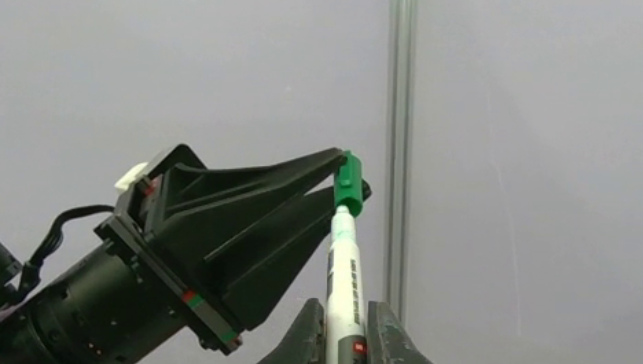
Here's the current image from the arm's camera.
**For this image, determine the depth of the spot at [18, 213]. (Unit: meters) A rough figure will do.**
0.65 m

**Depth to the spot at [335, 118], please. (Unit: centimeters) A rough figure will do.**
91 cm

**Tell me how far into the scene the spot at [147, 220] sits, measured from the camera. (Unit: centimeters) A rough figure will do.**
26 cm

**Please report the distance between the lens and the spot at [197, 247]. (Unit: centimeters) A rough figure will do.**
24 cm

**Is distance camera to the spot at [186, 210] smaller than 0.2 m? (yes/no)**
no

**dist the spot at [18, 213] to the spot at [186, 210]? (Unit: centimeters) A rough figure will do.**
48 cm

